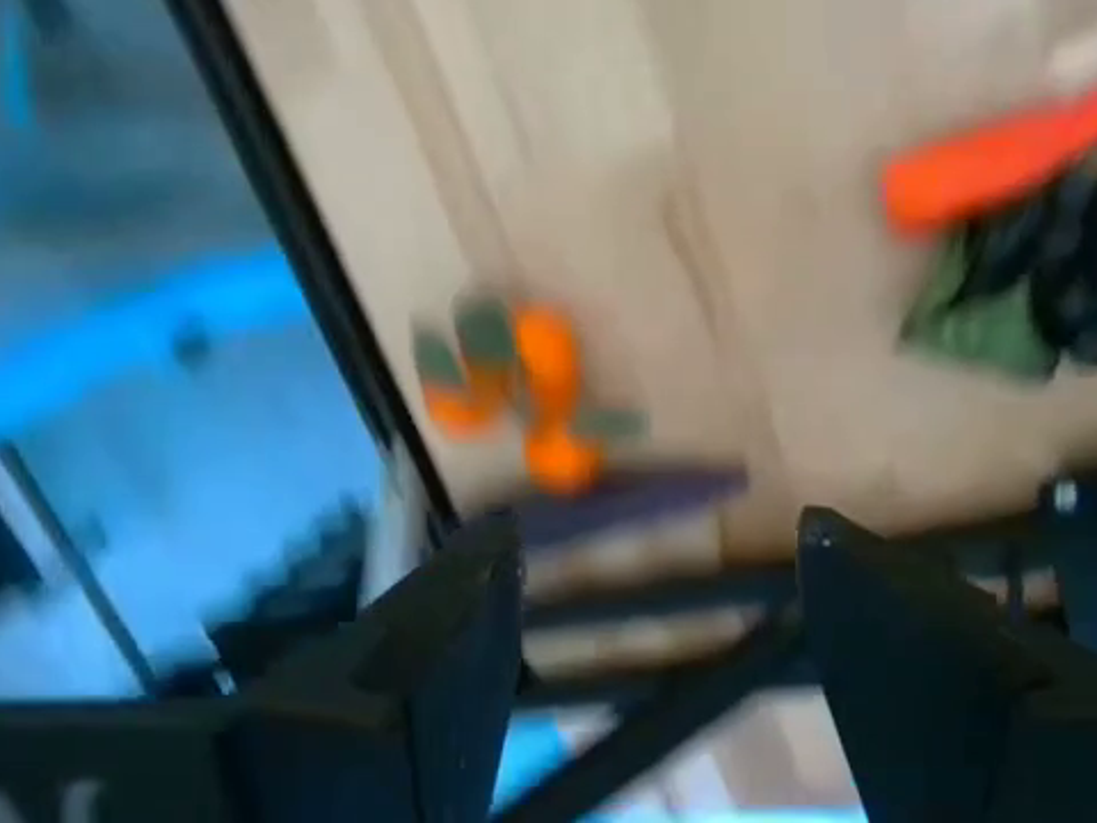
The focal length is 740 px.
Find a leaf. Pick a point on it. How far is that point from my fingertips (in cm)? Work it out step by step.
Where the fingertips would meet: at (666, 535), depth ≈ 10.9 cm
Leaf: at (481, 318), depth ≈ 35.6 cm
Forward = object depth − fingertip depth = 35.6 − 10.9 = 24.7 cm
Right of the fingertips ≈ -6.5 cm
Down from the fingertips ≈ -6.2 cm
Total distance = √(forward² + right² + down²) = √(24.7² + (-6.5)² + (-6.2)²) = 26.3 cm
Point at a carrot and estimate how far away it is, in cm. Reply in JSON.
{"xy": [972, 172], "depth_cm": 27.1}
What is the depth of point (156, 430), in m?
1.50
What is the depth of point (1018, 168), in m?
0.27
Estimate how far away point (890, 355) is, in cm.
33.1
